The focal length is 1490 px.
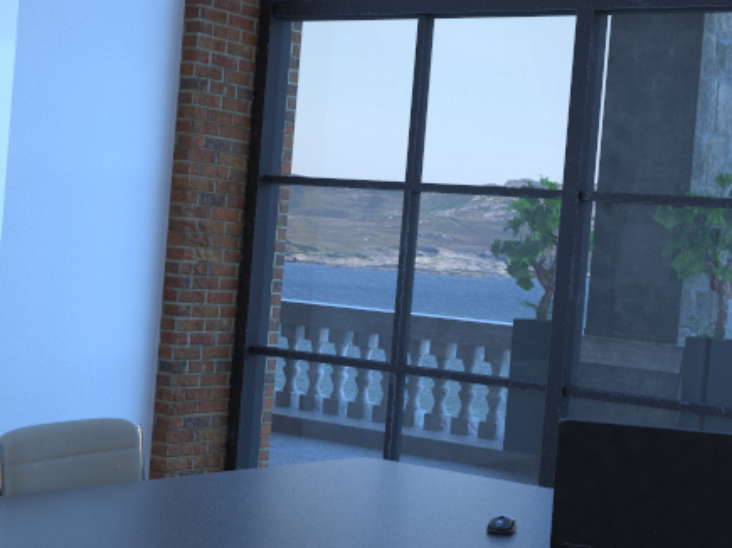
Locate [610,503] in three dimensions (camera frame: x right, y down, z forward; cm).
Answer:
(48, 45, 288)

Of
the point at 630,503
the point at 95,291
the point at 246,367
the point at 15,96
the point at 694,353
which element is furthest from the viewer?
the point at 246,367

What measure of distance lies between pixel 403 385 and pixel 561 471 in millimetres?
3948

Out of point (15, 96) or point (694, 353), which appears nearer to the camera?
point (694, 353)

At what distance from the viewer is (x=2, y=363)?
640 cm

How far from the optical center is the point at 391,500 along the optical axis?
3.48m

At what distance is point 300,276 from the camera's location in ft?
23.7

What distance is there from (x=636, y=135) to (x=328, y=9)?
5.70 feet

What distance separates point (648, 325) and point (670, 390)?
0.29m

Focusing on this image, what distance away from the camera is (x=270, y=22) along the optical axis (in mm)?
7281

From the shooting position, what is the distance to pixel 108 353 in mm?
6856

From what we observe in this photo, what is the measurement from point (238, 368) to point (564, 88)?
7.08 ft

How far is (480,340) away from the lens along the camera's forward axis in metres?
6.58

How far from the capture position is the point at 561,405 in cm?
625

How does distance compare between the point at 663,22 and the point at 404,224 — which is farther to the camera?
the point at 404,224

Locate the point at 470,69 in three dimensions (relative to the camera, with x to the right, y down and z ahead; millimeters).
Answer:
(468, -914, 6667)

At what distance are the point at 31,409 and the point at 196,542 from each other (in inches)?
151

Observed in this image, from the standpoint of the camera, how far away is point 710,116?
5.95 meters

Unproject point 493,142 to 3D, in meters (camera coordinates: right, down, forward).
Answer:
(0.57, -0.58, 6.58)

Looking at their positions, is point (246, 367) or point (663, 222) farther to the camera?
point (246, 367)

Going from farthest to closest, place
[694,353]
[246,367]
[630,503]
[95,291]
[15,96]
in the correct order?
[246,367] > [95,291] > [15,96] > [694,353] > [630,503]

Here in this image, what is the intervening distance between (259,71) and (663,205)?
2.25m

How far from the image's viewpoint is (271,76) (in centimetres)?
731
